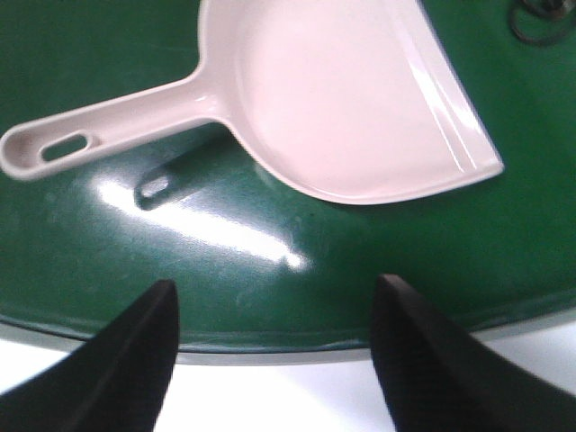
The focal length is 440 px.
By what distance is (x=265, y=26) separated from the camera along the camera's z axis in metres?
0.34

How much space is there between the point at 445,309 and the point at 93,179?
0.904 feet

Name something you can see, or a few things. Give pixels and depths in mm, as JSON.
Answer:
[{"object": "dustpan", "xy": [350, 99], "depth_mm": 333}]

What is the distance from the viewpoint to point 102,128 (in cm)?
26.2

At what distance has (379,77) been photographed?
1.098ft

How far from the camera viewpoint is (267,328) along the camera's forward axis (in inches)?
12.48

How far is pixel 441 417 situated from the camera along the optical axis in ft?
0.23

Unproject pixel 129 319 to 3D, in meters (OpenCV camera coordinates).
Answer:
(-0.030, 0.026, 0.092)

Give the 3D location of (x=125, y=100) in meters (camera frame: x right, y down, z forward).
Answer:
(-0.087, -0.056, 0.261)

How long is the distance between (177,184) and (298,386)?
0.552 ft

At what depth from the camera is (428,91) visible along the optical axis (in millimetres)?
329

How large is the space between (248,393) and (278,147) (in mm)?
175

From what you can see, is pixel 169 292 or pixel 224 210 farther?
pixel 224 210

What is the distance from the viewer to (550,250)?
1.007ft

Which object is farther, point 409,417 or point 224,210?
point 224,210

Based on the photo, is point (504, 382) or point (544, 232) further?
point (544, 232)

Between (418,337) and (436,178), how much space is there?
0.25 m

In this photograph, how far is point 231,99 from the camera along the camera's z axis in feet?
1.01
